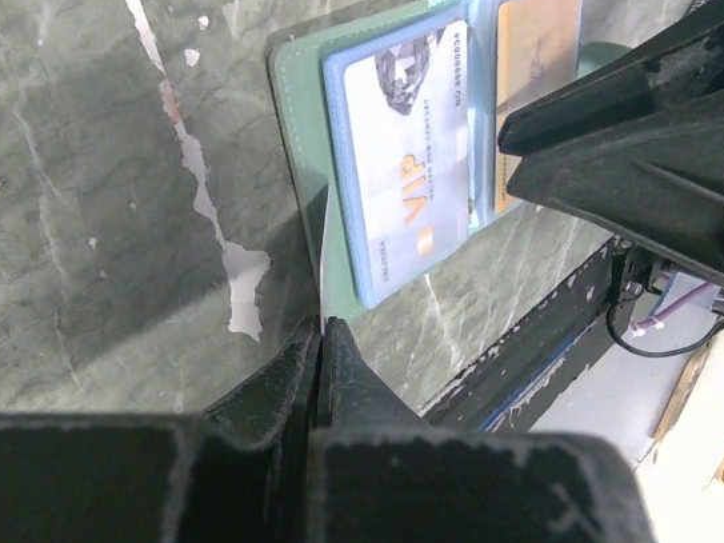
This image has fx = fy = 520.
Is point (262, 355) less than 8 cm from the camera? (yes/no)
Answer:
No
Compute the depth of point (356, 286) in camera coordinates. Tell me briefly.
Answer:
I'd say 19.1 cm.
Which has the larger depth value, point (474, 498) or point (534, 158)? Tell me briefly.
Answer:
Probably point (534, 158).
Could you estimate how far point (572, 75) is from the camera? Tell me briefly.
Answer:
23.2 cm, roughly.
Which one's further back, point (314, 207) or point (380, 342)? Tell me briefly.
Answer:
I think point (380, 342).
